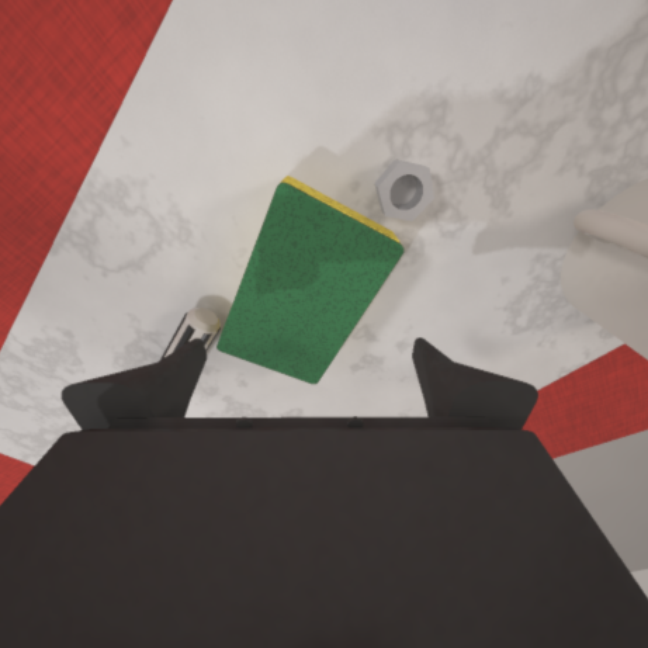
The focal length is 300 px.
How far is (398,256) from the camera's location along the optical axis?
0.153 m

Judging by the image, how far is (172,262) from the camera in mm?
186

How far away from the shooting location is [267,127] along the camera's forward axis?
14.8cm

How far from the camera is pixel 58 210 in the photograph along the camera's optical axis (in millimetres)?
173

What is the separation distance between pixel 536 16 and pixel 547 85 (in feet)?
0.087

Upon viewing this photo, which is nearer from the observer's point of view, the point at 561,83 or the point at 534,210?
the point at 561,83

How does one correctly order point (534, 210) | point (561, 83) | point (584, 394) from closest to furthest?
1. point (561, 83)
2. point (534, 210)
3. point (584, 394)

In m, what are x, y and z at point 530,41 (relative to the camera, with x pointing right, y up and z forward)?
(0.090, 0.123, 0.130)

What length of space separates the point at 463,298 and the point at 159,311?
0.204m

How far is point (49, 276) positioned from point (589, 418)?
43.3 centimetres

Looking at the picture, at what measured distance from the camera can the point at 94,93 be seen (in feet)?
0.473

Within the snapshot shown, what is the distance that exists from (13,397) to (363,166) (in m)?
0.322

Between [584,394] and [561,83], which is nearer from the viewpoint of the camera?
[561,83]

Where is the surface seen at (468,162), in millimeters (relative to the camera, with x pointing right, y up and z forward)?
(76, 84, 155)

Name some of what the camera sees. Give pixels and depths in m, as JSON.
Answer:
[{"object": "sponge", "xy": [307, 283], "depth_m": 0.162}, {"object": "nut", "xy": [416, 198], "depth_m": 0.158}]

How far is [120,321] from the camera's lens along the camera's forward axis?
21.0 cm

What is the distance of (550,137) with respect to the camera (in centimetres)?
14.8

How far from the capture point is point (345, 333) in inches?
7.08
